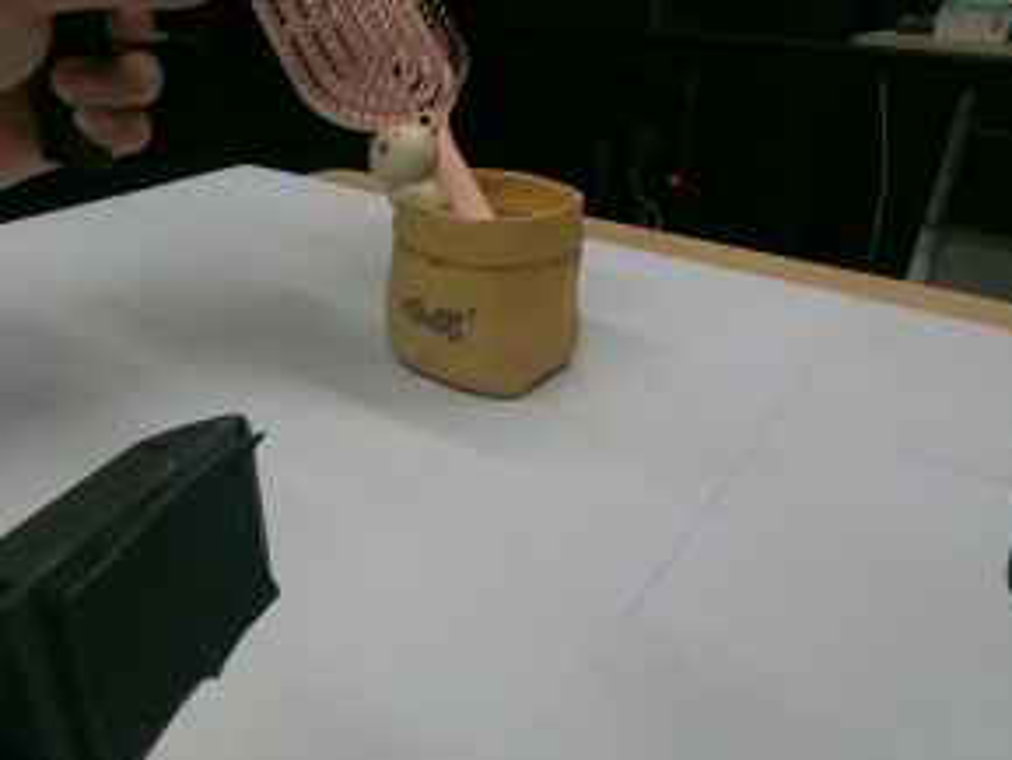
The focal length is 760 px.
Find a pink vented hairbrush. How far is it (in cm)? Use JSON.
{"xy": [369, 54], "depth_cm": 31.0}
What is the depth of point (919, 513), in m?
0.258
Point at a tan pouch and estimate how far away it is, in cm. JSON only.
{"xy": [484, 274], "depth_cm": 29.0}
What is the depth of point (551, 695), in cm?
19.2
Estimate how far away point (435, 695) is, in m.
0.191
